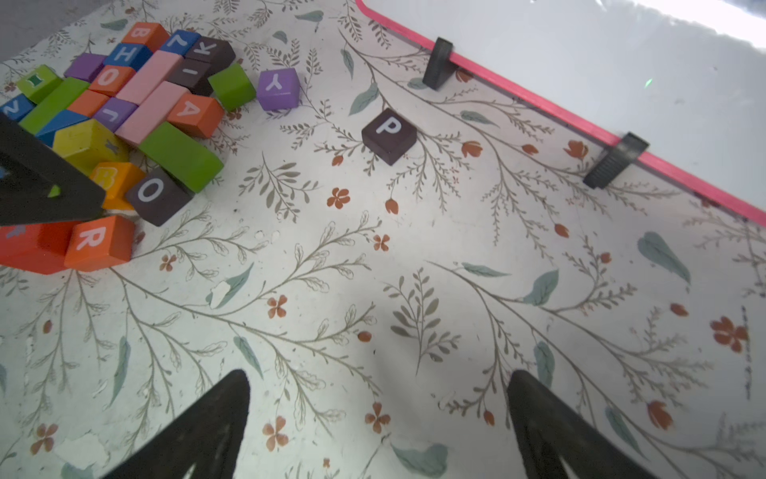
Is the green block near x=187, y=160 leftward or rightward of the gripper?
left
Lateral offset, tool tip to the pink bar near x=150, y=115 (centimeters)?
left by 19.3 centimeters
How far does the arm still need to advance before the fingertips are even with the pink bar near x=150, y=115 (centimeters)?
17.6 centimeters
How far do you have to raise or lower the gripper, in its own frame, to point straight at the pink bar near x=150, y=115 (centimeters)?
up by 7.2 centimeters
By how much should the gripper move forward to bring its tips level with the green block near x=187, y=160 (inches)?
5.5 inches
